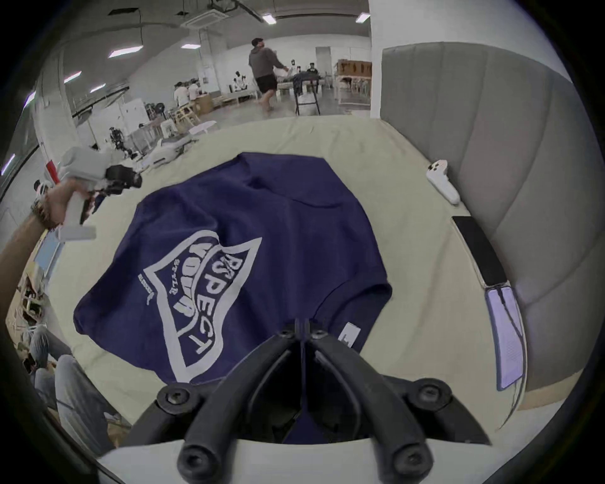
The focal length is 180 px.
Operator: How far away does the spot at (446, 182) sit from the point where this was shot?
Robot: 297 millimetres
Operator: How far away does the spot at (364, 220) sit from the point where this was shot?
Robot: 263 millimetres
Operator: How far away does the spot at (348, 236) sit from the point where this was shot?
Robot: 250 millimetres
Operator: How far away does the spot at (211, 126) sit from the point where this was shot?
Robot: 1075 millimetres
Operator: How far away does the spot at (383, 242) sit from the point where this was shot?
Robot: 248 millimetres
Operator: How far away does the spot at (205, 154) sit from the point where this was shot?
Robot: 547 millimetres
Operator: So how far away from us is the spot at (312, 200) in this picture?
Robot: 299 millimetres
